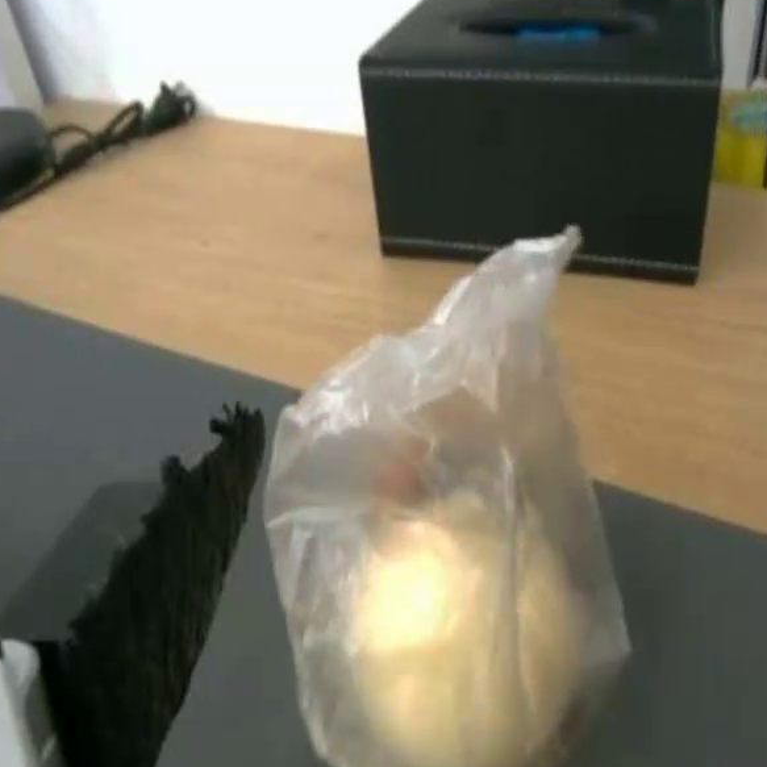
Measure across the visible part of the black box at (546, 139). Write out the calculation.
Physical span ~ 19.7 cm
Edges: (367, 139), (713, 139)
Span in pixels = 713 - 367 = 346 px
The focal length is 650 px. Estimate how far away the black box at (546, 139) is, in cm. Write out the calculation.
Depth = focal length * physical span / span in pixels = 650 * 19.7 / 346 = 37.0 cm
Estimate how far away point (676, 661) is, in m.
0.24
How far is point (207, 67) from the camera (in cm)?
61.4
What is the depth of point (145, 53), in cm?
64.1
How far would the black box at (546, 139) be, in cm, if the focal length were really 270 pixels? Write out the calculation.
Depth = focal length * physical span / span in pixels = 270 * 19.7 / 346 = 15.4 cm
